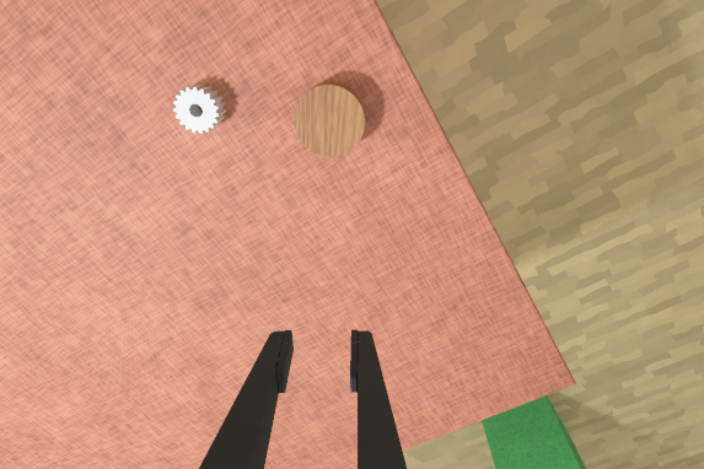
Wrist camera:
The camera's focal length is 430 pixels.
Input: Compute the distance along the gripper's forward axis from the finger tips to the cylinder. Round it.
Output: Around 0.26 m forward.
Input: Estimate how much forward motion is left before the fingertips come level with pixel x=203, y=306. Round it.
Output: Something like 0.28 m.
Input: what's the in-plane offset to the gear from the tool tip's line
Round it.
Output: Approximately 0.13 m left and 0.00 m up.
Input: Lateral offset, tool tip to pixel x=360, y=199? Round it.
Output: 0.01 m right, more or less.
